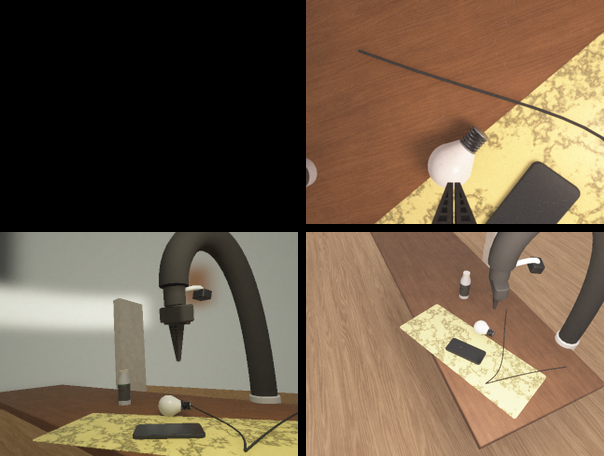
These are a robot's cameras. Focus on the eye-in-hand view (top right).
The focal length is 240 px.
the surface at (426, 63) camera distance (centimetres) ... 32
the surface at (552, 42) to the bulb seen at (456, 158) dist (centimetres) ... 18
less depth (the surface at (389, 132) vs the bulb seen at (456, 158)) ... bulb seen at (456, 158)
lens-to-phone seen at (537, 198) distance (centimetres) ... 31
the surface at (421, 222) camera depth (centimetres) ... 35
